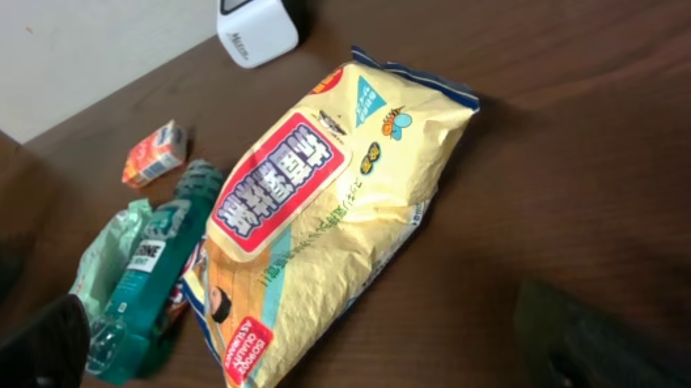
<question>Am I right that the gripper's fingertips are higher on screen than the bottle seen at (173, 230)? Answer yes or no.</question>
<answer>no</answer>
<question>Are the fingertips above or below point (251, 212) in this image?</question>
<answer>below</answer>
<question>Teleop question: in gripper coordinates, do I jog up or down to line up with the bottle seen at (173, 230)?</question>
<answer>down</answer>
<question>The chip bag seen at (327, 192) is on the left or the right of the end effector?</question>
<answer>right</answer>
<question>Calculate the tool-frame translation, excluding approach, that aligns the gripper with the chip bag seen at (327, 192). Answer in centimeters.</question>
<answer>right 2.1 centimeters and down 4.4 centimeters</answer>
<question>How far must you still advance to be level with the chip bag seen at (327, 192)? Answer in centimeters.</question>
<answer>about 15.0 centimeters</answer>
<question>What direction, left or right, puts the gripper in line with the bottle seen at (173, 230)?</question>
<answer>left</answer>
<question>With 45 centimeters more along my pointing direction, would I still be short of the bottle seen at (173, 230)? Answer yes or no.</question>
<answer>no</answer>
